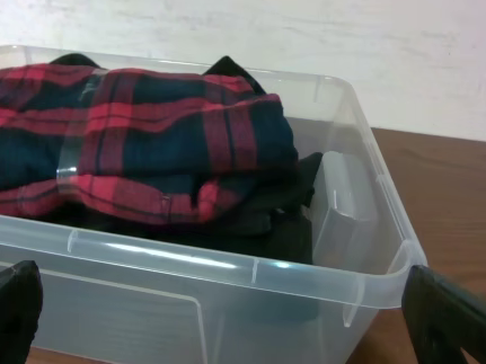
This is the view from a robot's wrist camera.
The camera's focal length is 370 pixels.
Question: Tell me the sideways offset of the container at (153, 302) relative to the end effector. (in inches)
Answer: left: 1.4 in

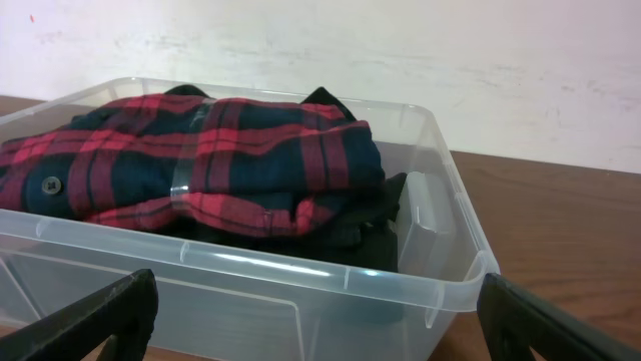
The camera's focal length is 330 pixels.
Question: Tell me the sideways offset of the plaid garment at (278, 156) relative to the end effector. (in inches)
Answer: left: 1.1 in

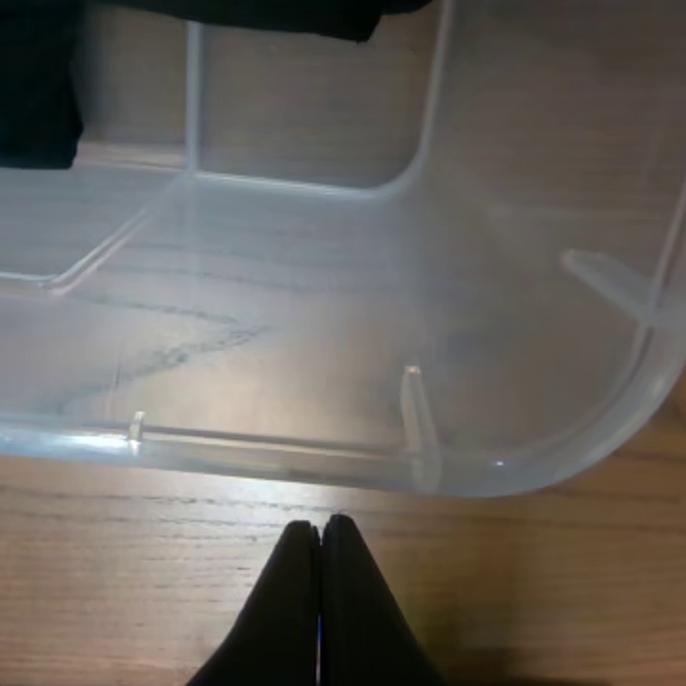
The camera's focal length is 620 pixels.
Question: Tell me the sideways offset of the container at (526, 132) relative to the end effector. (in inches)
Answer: right: 2.6 in

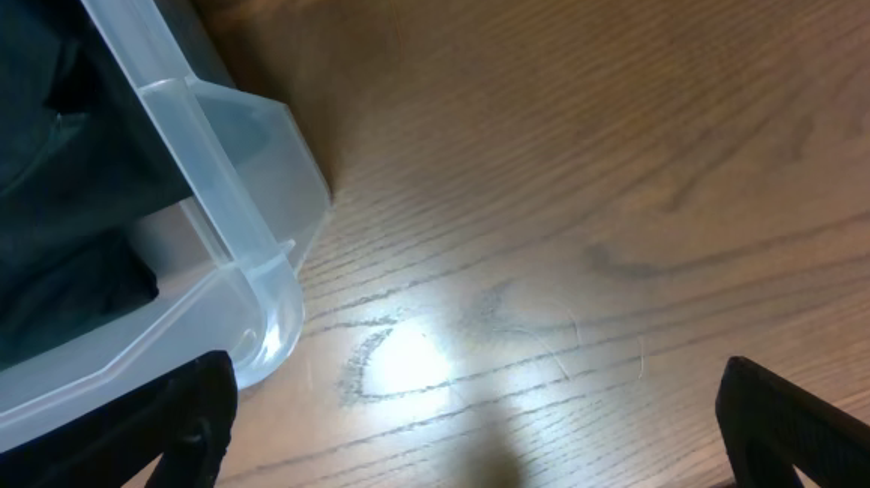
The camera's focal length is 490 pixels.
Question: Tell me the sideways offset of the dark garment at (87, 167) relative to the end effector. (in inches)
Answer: left: 6.2 in

